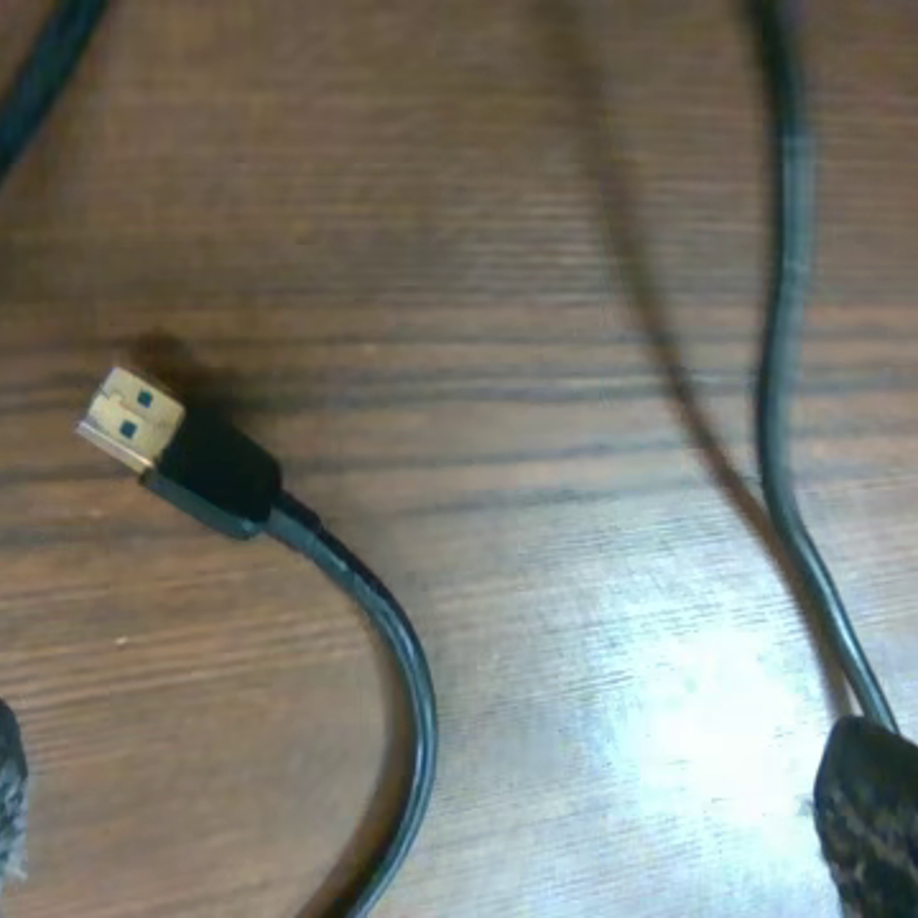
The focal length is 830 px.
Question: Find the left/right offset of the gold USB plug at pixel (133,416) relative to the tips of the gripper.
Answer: From here, 4.7 cm to the left.

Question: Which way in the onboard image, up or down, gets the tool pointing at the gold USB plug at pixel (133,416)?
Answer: Up, in the camera frame.

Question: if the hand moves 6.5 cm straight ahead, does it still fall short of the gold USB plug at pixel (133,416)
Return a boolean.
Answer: False

